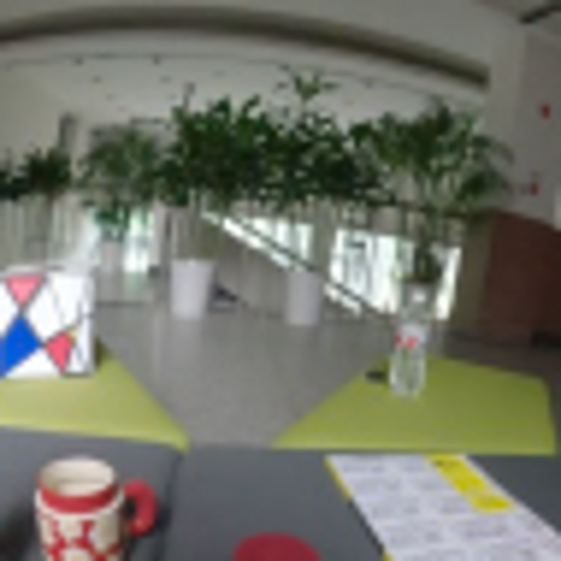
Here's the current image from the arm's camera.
Prompt: Tell me the distance between the spot at x=345, y=191 and the spot at x=493, y=215. (in metres)
Response: approx 1.36 m

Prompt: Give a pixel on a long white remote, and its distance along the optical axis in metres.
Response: There isn't a long white remote in this view.

